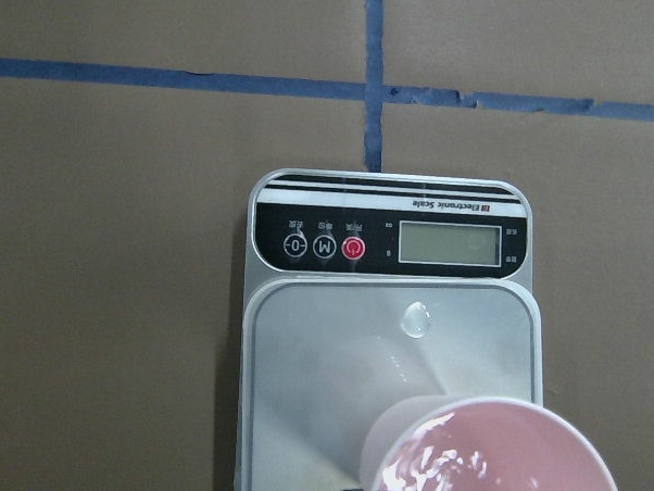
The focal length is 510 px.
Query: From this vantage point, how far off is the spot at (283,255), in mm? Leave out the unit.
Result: 253
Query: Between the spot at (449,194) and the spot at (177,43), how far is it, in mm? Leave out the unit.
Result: 166
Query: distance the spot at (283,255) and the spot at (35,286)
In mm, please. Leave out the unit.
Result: 127
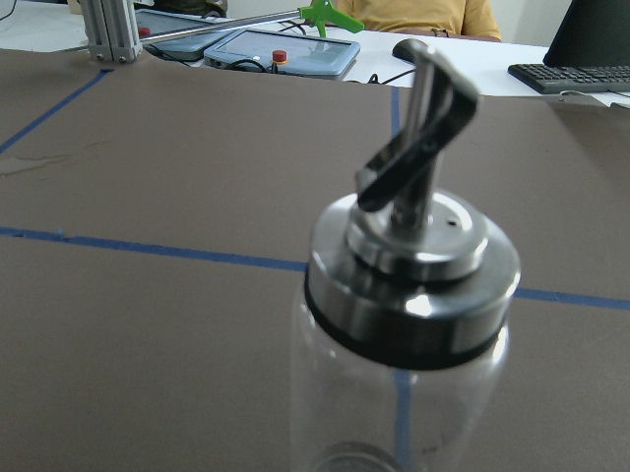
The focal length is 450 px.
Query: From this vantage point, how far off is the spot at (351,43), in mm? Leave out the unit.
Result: 1030
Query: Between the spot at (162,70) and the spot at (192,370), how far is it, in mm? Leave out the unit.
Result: 511
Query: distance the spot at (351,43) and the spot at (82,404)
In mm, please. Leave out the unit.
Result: 964
